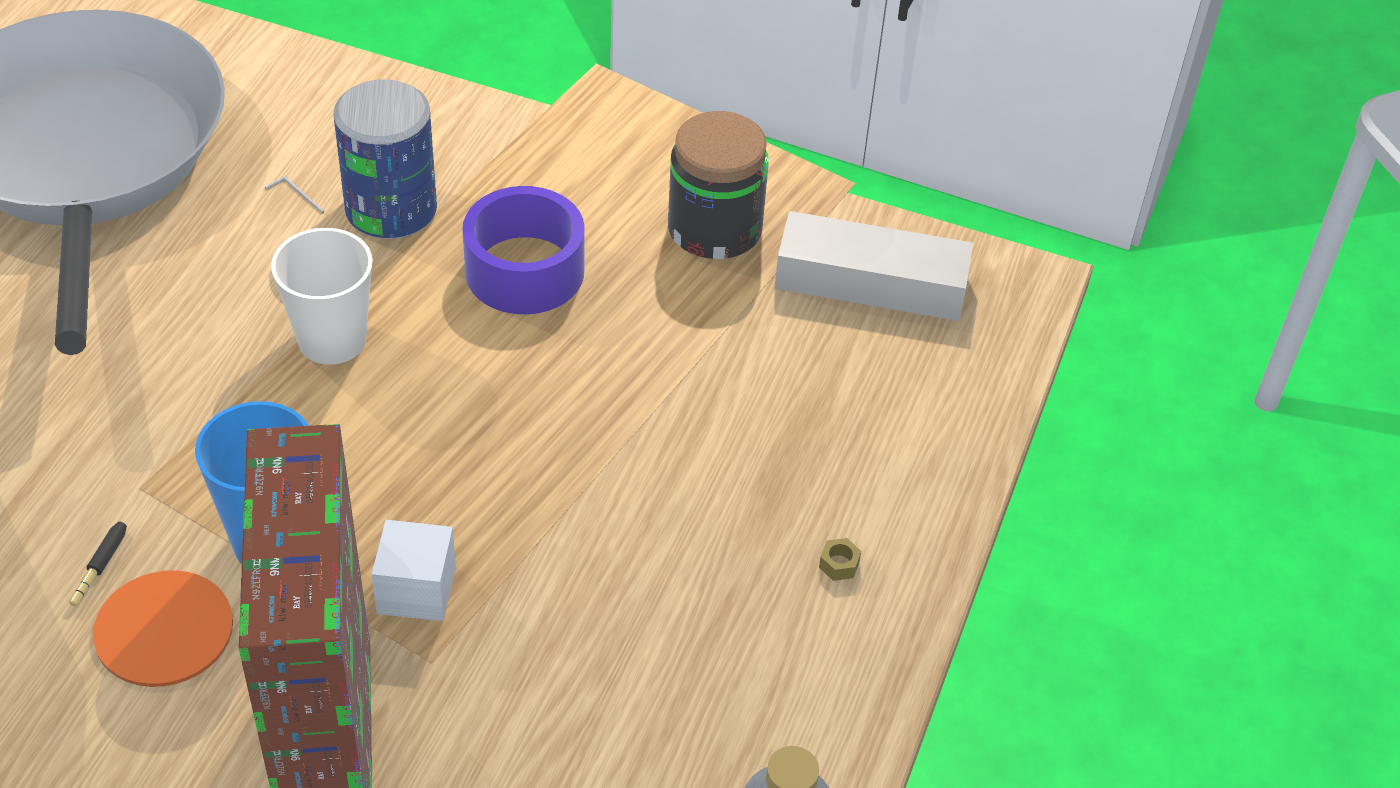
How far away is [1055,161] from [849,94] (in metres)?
0.277

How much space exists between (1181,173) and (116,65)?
4.929 ft

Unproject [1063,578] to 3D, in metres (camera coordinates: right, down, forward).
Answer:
(0.406, 0.206, 2.274)

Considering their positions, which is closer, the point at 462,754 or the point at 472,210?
the point at 462,754

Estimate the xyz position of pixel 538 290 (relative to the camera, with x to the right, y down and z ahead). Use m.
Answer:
(-0.124, -0.080, 1.568)

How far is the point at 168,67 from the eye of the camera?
1733mm

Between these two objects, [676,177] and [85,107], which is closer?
[676,177]

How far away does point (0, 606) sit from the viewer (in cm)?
138.8

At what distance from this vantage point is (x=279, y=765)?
1.193 m

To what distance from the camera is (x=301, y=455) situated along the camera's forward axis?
1.186 meters

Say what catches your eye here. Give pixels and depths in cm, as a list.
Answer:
- jar (718,185): 157.1 cm
- hex key (297,189): 166.2 cm

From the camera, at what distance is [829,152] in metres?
2.703

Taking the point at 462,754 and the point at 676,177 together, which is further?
the point at 676,177

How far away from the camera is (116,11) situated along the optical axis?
5.688 feet

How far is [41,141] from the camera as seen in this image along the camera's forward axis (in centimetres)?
168.4

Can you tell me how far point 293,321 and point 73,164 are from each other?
0.295 meters

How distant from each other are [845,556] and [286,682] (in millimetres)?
462

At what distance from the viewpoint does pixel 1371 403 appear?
8.092 ft
